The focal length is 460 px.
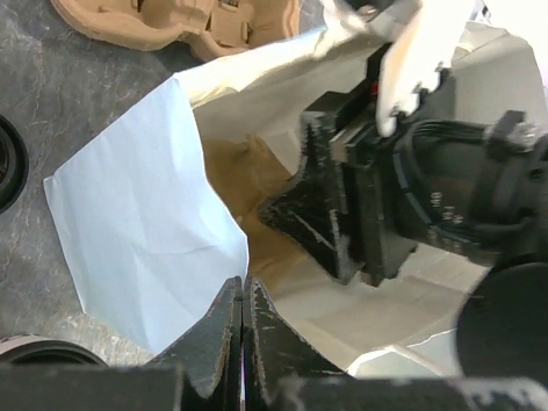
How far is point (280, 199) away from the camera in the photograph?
0.257 metres

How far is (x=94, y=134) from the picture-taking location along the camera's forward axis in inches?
14.66

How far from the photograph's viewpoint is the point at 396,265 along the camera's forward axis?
22.2cm

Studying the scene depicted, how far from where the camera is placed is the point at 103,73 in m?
0.380

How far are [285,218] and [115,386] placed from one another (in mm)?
233

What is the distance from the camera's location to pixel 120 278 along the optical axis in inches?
8.87

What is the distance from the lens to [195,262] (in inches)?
6.32

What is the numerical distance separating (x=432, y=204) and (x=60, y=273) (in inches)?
11.35

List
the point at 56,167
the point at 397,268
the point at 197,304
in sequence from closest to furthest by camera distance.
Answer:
the point at 197,304, the point at 397,268, the point at 56,167

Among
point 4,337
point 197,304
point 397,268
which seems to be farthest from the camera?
point 4,337

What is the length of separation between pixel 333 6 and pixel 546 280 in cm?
11.7

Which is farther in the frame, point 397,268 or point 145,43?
point 145,43

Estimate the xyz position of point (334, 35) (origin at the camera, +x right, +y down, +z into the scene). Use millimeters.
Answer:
(24, -67, 185)

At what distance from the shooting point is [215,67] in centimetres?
16.5

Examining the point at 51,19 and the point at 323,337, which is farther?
the point at 51,19

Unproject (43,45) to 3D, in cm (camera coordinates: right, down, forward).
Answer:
(-18.2, -12.6, 35.2)

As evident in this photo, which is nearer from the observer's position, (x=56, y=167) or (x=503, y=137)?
(x=503, y=137)

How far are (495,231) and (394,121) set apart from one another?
57 millimetres

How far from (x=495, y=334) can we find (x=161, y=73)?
14.49 inches

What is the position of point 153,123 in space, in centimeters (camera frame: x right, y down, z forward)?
(-4.4, -3.0, 16.4)

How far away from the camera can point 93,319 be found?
36.0 centimetres

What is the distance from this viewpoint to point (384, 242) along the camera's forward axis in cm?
20.7

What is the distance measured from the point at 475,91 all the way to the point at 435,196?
0.101 meters
